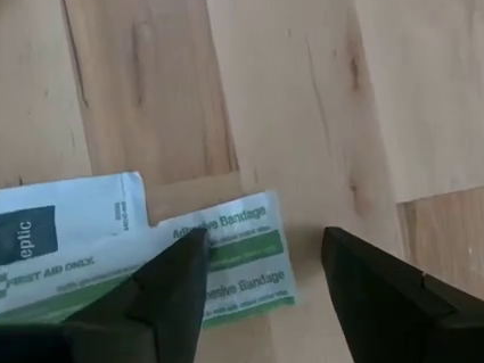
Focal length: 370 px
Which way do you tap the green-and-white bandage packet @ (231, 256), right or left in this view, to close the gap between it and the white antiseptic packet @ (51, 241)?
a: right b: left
b: left
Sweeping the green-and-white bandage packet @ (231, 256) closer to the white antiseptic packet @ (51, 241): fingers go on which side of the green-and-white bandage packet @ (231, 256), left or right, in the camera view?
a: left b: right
b: right
